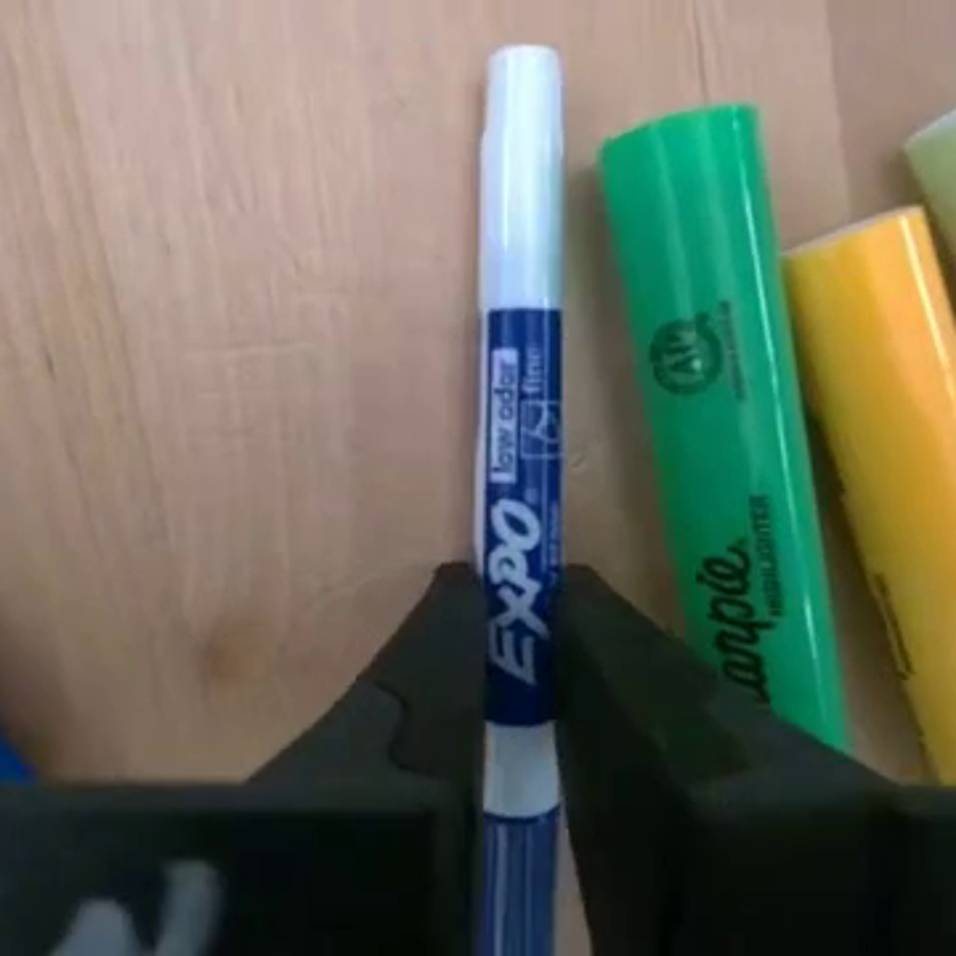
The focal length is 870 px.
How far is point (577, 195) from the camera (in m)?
0.096
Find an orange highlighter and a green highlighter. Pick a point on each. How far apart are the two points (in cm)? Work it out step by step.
Orange highlighter: pixel (885, 381), depth ≈ 8.8 cm
Green highlighter: pixel (681, 168), depth ≈ 8.0 cm
Offset across the image ≈ 3.0 cm
Depth offset = 8.8 - 8.0 = 0.8 cm
Straight-line distance = √(offset across the image² + depth offset²) = √(3.0² + 0.8²) = 3.1 cm
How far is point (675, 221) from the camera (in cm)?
8.2
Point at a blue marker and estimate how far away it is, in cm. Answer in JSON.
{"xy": [521, 439], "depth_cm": 9.2}
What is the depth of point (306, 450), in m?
0.098
